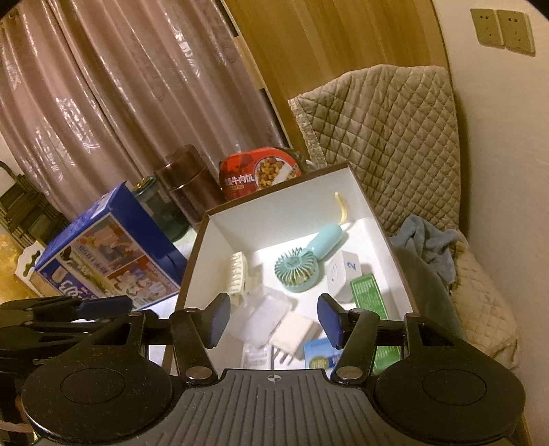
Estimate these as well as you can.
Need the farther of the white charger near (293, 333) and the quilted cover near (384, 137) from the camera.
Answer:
quilted cover
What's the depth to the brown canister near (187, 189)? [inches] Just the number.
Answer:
20.5
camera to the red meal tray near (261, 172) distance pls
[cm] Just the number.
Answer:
51.5
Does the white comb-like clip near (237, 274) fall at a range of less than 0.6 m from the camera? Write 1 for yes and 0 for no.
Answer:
1
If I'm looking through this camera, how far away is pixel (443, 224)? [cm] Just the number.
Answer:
64.5
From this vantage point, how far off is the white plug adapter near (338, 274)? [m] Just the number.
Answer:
0.315
